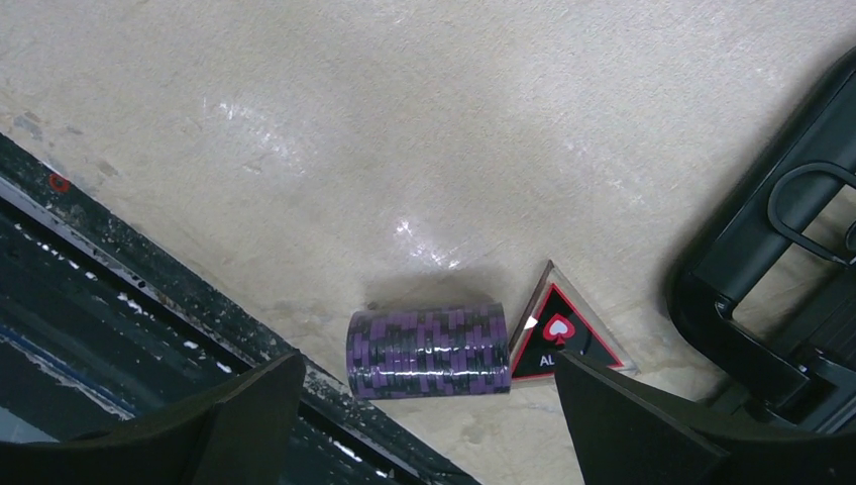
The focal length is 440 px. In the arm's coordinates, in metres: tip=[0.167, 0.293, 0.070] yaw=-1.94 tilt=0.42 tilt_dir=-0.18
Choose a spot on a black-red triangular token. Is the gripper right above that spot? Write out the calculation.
Black-red triangular token: at (559, 337)
Going straight down, the gripper lands at: (440, 281)
Error right in the image: about 0.057 m
Error up in the image: about -0.024 m
Image right, in the arm's axes = (cos(yaw), sin(yaw)) = (cos(-1.94), sin(-1.94)) = (-0.361, -0.933)
Image up, in the arm's axes = (-sin(yaw), cos(yaw)) = (0.933, -0.361)
Move = error right * image right + error up * image up = 0.057 * (-0.361, -0.933) + (-0.024) * (0.933, -0.361) = (-0.043, -0.045) m
Goal = tip + move = (0.167, 0.293) + (-0.043, -0.045) = (0.124, 0.248) m
Distance to move = sqrt((-0.043)^2 + (-0.045)^2) = 0.062 m
Lined up (within 0.02 m)? 0.062 >= 0.02, so no
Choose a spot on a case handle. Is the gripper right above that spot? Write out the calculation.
Case handle: at (808, 201)
Going straight down, the gripper lands at: (440, 281)
Error right in the image: about 0.138 m
Error up in the image: about 0.046 m
Image right, in the arm's axes = (cos(yaw), sin(yaw)) = (cos(-1.94), sin(-1.94)) = (-0.361, -0.933)
Image up, in the arm's axes = (-sin(yaw), cos(yaw)) = (0.933, -0.361)
Move = error right * image right + error up * image up = 0.138 * (-0.361, -0.933) + 0.046 * (0.933, -0.361) = (-0.007, -0.145) m
Goal = tip + move = (0.167, 0.293) + (-0.007, -0.145) = (0.160, 0.148) m
Distance to move = sqrt((-0.007)^2 + (-0.145)^2) = 0.145 m
Lined up (within 0.02 m)? 0.145 >= 0.02, so no
